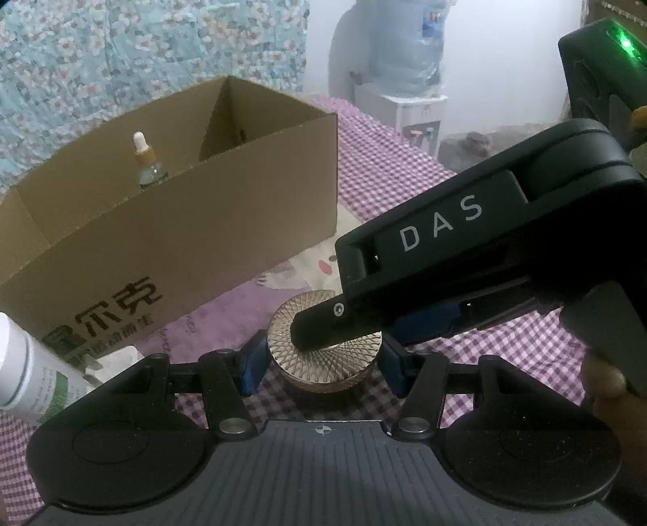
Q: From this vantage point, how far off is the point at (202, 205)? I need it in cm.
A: 16.7
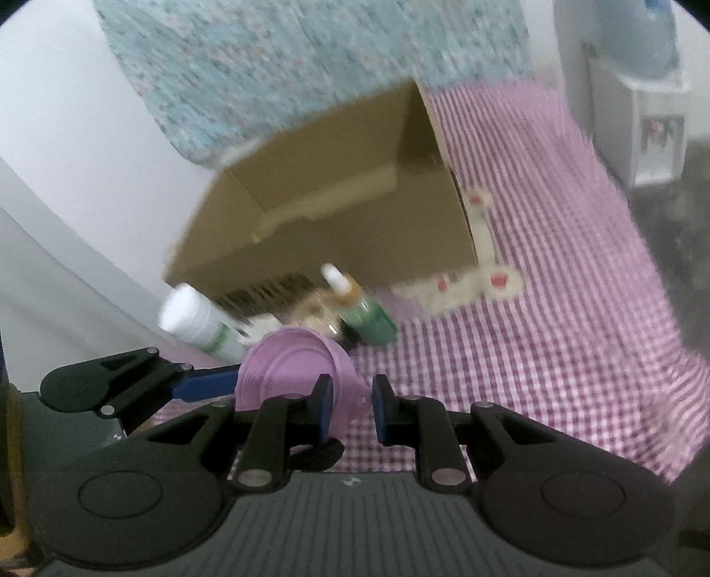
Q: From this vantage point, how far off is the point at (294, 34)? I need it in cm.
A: 69.2
